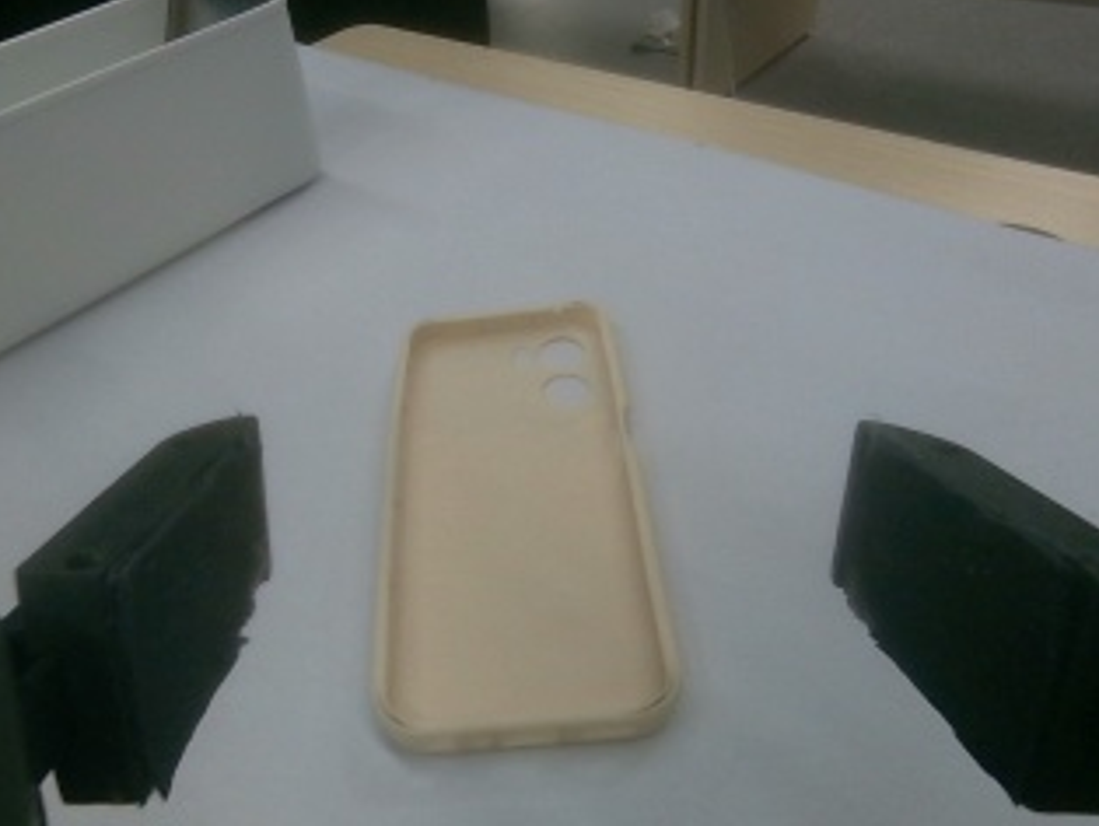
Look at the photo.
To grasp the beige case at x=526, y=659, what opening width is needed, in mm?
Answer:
about 82 mm
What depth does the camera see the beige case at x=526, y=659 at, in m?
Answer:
about 0.211 m
